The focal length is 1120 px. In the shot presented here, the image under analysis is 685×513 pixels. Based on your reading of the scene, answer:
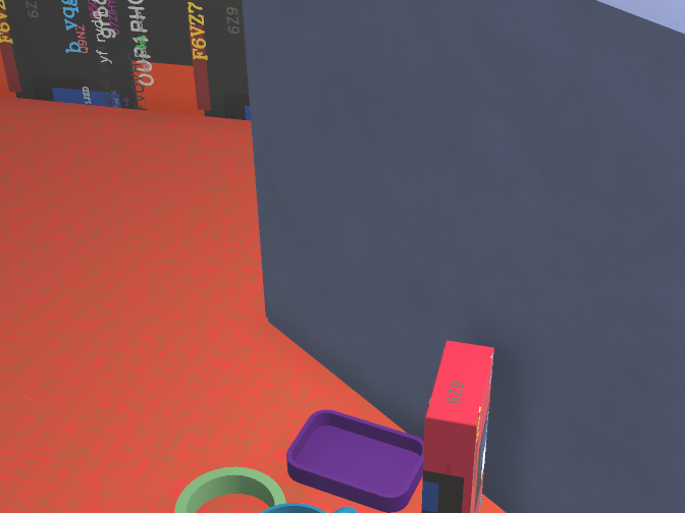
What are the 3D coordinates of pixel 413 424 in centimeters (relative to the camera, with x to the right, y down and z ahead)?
(6.5, 15.6, 103.9)

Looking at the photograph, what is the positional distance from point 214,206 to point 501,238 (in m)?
0.603

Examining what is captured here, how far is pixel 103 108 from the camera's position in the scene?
156.9 cm

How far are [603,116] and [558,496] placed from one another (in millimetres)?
345

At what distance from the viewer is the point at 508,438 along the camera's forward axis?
928mm

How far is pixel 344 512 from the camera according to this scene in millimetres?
876

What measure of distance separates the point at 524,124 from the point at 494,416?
27.8 cm

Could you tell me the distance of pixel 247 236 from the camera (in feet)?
4.309

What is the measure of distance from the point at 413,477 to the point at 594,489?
6.98 inches

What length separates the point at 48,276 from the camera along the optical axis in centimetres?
125.8

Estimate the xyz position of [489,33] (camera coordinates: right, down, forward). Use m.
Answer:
(0.098, -0.149, 0.753)

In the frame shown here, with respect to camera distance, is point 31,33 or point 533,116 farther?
point 31,33

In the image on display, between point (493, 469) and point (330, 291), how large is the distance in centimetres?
22.6

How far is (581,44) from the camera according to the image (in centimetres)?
69.5

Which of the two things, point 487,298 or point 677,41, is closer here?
point 677,41

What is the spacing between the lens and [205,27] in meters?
1.463

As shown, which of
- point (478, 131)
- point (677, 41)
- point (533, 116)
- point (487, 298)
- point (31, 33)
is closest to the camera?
point (677, 41)

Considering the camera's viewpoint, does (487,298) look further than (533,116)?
Yes

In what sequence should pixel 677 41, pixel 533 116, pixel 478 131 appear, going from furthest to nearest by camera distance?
pixel 478 131 > pixel 533 116 > pixel 677 41

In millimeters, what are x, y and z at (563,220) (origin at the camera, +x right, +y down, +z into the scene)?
(150, -25, 771)

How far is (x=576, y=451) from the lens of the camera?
0.864 m

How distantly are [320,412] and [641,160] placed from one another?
458 millimetres

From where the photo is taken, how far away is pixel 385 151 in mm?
899
